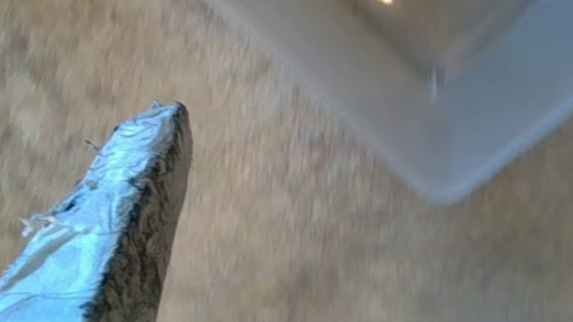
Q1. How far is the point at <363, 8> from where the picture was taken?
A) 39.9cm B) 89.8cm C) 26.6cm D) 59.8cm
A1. C) 26.6cm

